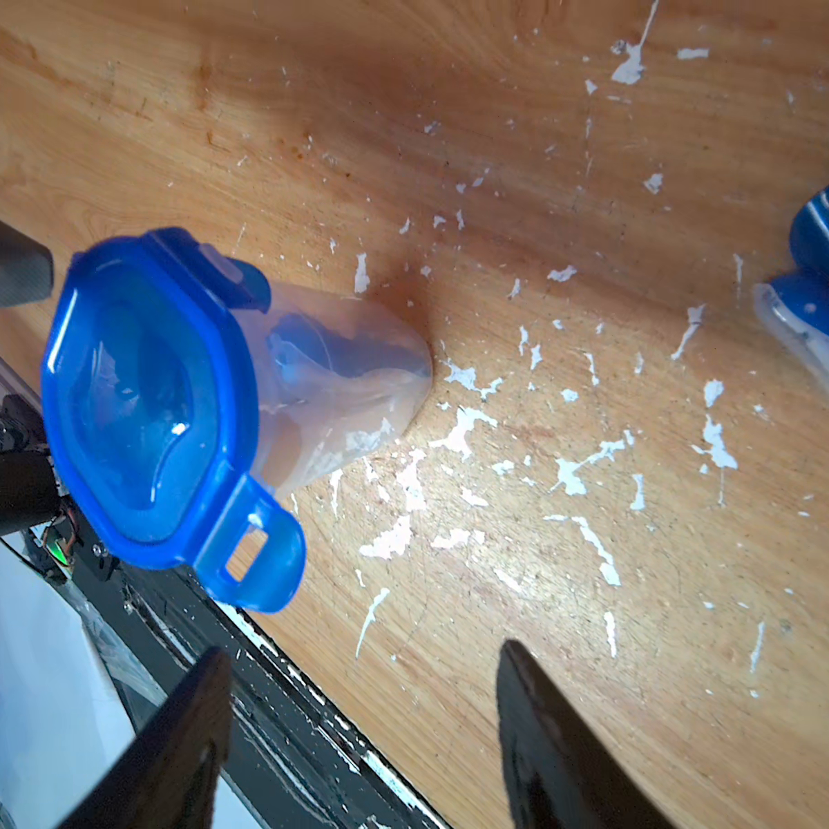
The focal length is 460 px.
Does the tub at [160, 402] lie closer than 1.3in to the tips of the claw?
No
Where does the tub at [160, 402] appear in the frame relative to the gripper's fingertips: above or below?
Above
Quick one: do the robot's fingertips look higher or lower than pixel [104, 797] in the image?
Higher
